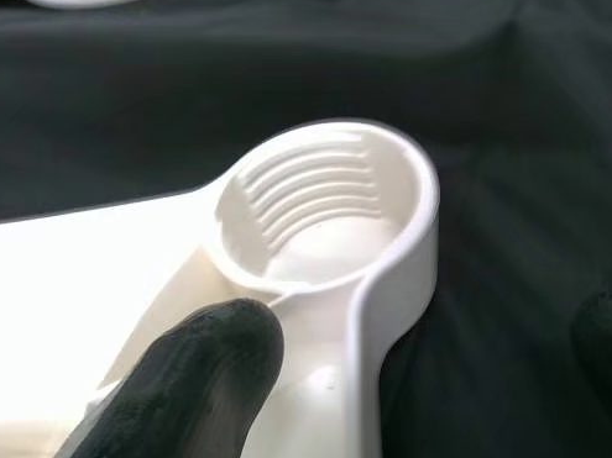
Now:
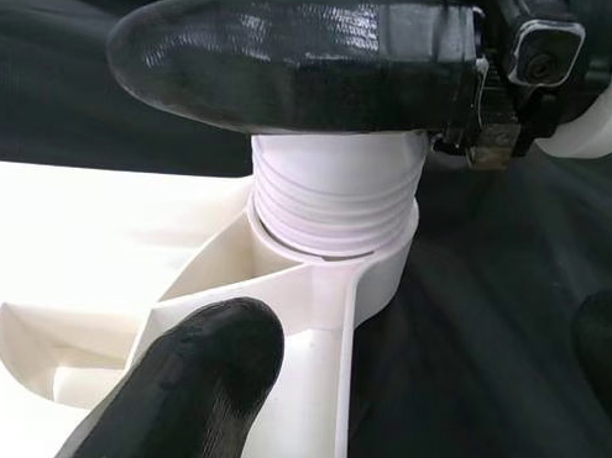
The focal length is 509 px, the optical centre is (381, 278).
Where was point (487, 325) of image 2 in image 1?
[521, 233]
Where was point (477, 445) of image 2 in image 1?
[528, 378]
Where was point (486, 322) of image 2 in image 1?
[519, 230]
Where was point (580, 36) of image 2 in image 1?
out of view
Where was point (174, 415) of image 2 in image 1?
on the gripper
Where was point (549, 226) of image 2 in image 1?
[583, 100]
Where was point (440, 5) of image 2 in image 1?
out of view
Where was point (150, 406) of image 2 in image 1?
on the gripper
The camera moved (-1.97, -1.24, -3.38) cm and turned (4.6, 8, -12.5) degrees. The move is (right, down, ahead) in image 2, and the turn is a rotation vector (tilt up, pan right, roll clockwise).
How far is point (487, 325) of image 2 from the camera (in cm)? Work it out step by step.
Match in image 1: (521, 233)
Lens distortion: small
Without the rotation = (521, 233) rotated by (-4.6, -8, 12.5) degrees = (449, 297)
Parallax in x = 449 - 487 = -38 px
Pixels from centre = 449 - 381 = 68 px
Depth = (focal length × move right - pixels from centre × move ahead) / parallax = (509 × (-1.97) - 68 × (-3.38)) / (-38) = (-1002.73 - (-229.84)) / (-38) = -772.89 / (-38) = 20.3 cm
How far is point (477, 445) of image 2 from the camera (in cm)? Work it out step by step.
Match in image 1: (528, 378)
Lens distortion: small
Without the rotation = (528, 378) rotated by (-4.6, -8, 12.5) degrees = (427, 440)
Parallax in x = 427 - 477 = -50 px
Pixels from centre = 427 - 381 = 46 px
Depth = (focal length × move right - pixels from centre × move ahead) / parallax = (509 × (-1.97) - 46 × (-3.38)) / (-50) = (-1002.73 - (-155.48)) / (-50) = -847.25 / (-50) = 16.9 cm
